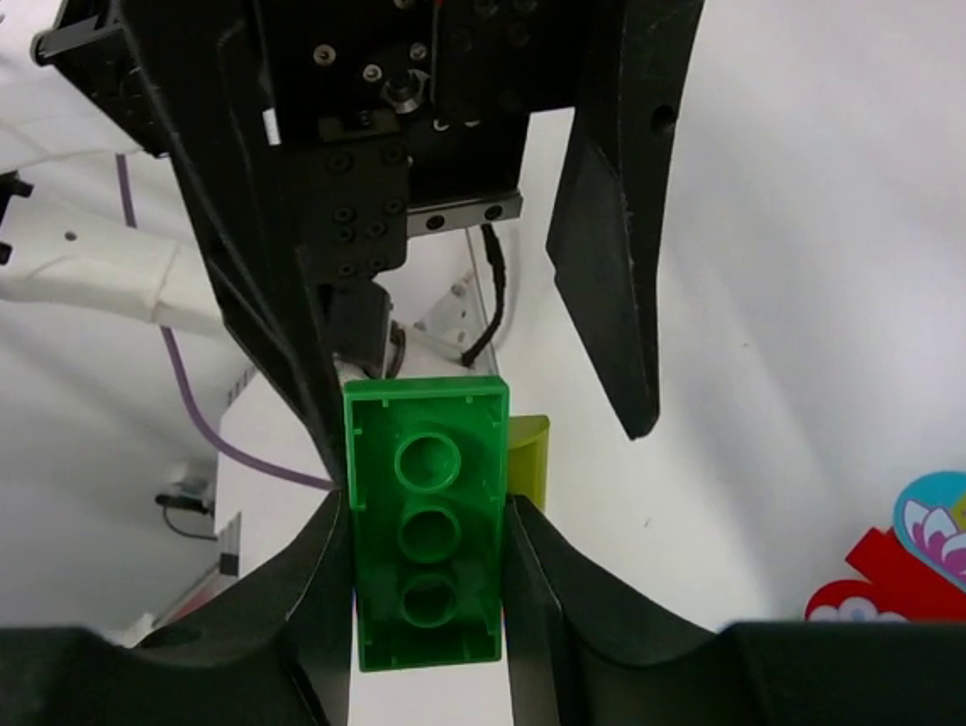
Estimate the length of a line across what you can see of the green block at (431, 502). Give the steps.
True size ≈ 6.0 cm
Edges: (425, 379), (439, 664)
Apparent size = √((439 − 425)² + (664 − 379)²) = 285 px
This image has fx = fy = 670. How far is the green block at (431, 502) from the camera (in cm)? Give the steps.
Depth = focal length × true size / apparent size = 670 × 6.0 / 285 = 14.1 cm
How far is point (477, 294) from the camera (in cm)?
60.3
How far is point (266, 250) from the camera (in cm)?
14.9
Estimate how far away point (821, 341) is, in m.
0.35
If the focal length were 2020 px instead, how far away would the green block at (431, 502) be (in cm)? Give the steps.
Depth = focal length × true size / apparent size = 2020 × 6.0 / 285 = 42.5 cm
